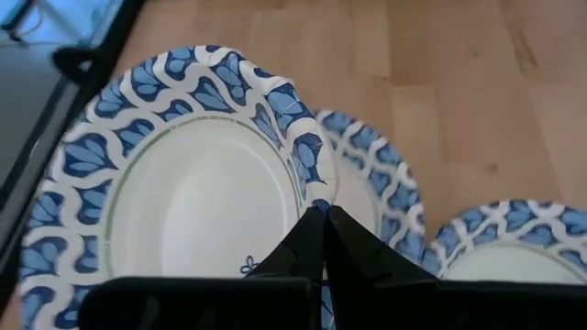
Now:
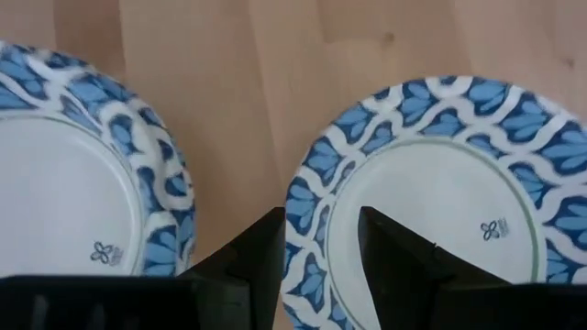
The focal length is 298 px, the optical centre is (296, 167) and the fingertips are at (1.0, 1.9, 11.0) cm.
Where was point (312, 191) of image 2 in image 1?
[439, 257]
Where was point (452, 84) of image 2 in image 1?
[548, 208]
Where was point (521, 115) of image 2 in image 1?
out of view
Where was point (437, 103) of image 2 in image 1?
[535, 218]
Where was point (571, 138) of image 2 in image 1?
out of view
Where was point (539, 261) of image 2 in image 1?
out of view
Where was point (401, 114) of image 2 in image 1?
[506, 221]
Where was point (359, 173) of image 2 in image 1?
[466, 258]
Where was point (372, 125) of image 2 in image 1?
[484, 224]
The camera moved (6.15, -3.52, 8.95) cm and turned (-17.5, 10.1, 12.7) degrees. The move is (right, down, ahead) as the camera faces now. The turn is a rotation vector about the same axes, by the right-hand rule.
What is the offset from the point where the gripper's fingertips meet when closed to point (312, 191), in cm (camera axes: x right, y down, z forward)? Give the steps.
Match in image 1: (439, 257)
Lens distortion: small
Corrected for the turn = (439, 257) rotated by (17.5, -10.1, -12.7) degrees = (381, 136)
Parallax in x = 381 - 312 = 69 px
Pixels from centre = 381 - 296 = 85 px
Depth = (focal length * move right - pixels from centre * move ahead) / parallax = (298 * 6.15 - 85 * 8.95) / 69 = (1832.7 - 760.75) / 69 = 1071.95 / 69 = 15.5 cm
Right of the camera = (x - centre x) * depth / focal length = (312 - 296) * 15.5 / 298 = 0.8 cm
Down from the camera = (y - centre y) * depth / focal length = (191 - 167) * 15.5 / 298 = 1.2 cm
From the fingertips = (right, down, depth) - fingertips = (0.8, 1.2, 15.5) - (1.0, 1.9, 11.0) = (-0.2, -0.7, 4.5) cm
Is that point where the fingertips would close? no
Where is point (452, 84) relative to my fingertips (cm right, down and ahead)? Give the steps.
Match in image 1: (548, 208)
Lens distortion: small, but the parallax is too slight for a reliable depth
Estimated depth ~ 15.6 cm
Right of the camera = (x - centre x) * depth / focal length = (452 - 296) * 15.6 / 298 = 8.2 cm
Down from the camera = (y - centre y) * depth / focal length = (84 - 167) * 15.6 / 298 = -4.3 cm
From the fingertips = (right, down, depth) - fingertips = (8.2, -4.3, 15.6) - (1.0, 1.9, 11.0) = (7.2, -6.2, 4.6) cm
Is that point where the fingertips would close? no
